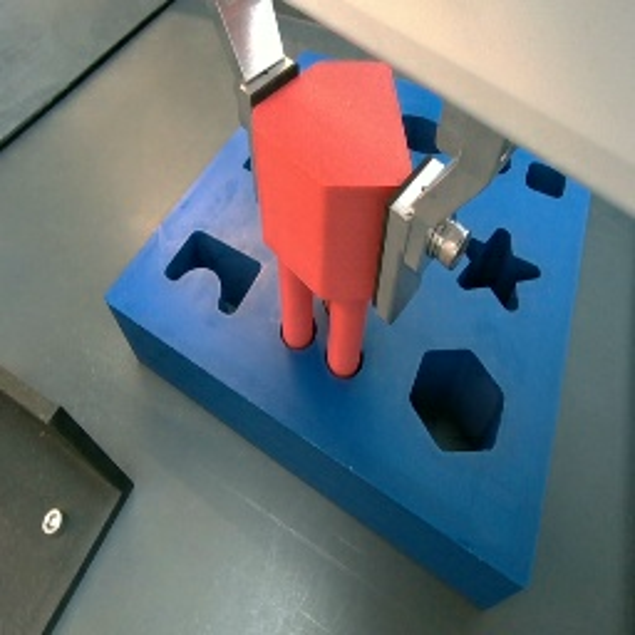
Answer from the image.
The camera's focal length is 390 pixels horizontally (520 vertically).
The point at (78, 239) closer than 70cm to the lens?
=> Yes
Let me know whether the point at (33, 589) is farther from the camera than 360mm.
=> No
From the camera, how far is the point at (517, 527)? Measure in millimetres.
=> 155mm
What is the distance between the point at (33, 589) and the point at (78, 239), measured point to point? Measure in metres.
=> 0.198m
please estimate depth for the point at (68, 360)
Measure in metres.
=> 0.262m
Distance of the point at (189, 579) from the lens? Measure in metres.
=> 0.199m
